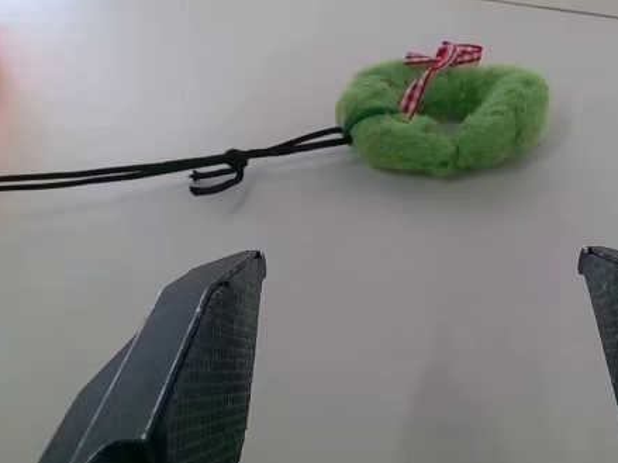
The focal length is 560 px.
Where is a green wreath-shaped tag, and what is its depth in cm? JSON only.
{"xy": [497, 103], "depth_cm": 19.9}
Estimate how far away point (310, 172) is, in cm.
21.4
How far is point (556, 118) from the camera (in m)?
0.221
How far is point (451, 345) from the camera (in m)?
0.147
